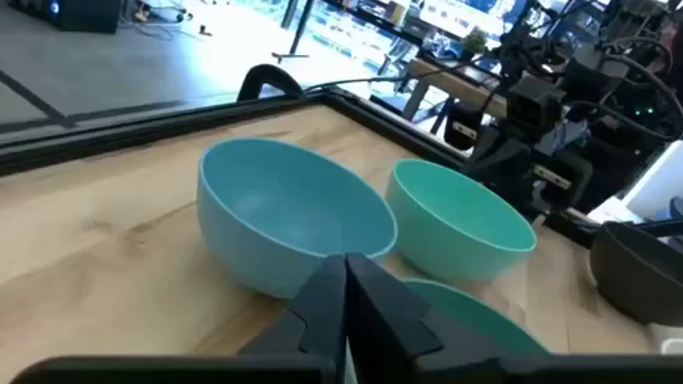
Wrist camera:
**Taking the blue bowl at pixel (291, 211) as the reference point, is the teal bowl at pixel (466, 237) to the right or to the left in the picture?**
Right.

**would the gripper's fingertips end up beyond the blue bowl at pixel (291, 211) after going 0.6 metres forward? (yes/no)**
Yes.

